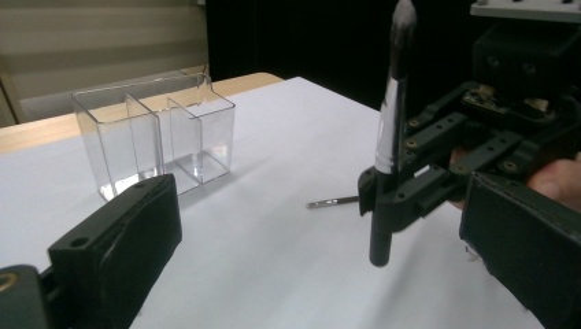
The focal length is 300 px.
| the point at (552, 118)–the point at (137, 111) distance (centimetres) | 29.0 |
| closer to viewer the point at (335, 65) vs the point at (3, 170) | point at (3, 170) |
| estimated depth of the point at (137, 111) (centimetres) | 25.6 |
